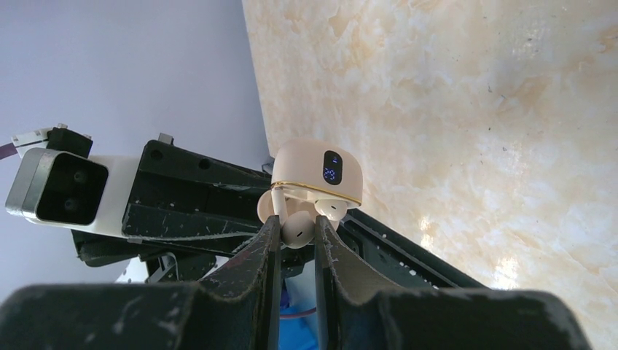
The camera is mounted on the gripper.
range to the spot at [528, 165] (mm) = 225
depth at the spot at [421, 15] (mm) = 267
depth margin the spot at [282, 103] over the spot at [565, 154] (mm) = 379
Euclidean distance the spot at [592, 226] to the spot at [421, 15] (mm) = 201
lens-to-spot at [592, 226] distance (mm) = 201
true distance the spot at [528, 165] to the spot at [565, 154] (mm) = 25
